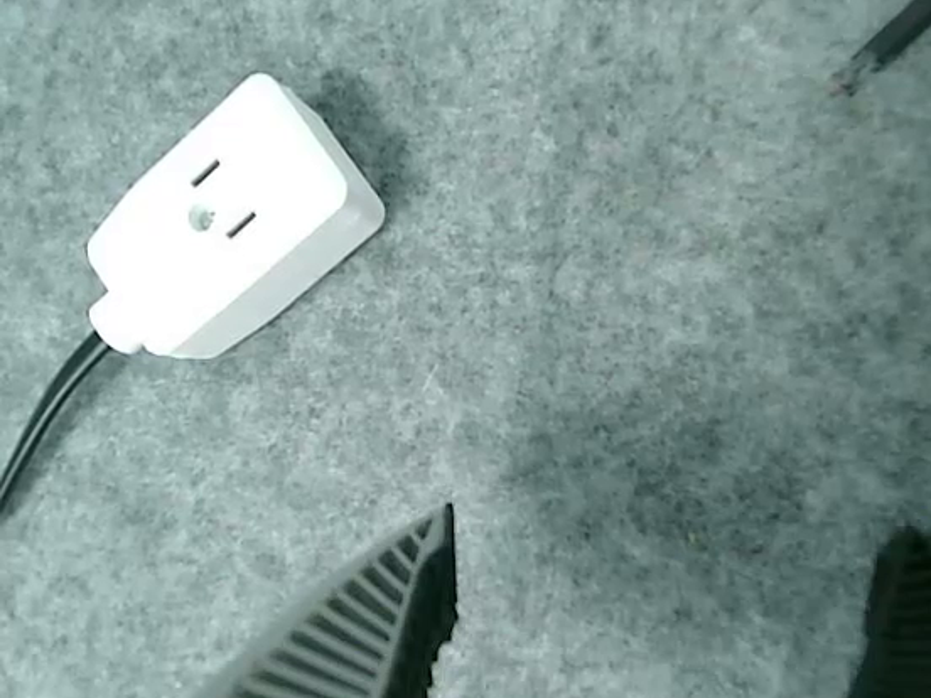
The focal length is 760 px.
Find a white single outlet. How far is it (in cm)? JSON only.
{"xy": [238, 218], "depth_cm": 10.9}
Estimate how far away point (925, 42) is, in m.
0.112
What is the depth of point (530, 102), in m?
0.119
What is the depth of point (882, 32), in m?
0.112
